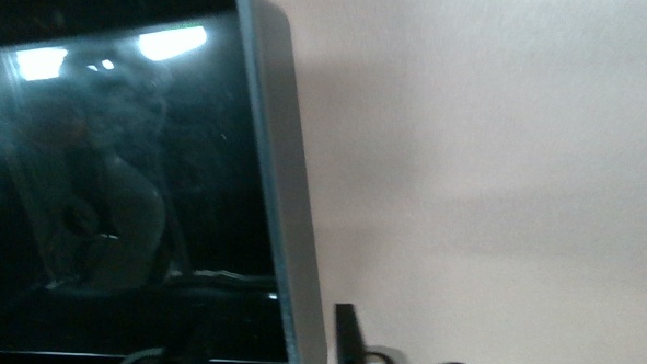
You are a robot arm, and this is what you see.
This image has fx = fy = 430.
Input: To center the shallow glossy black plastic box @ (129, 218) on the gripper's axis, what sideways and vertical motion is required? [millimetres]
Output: Move 89 mm to the left and 21 mm up.
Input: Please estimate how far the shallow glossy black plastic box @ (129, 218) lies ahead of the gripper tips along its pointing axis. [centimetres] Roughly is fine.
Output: Approximately 9 cm.
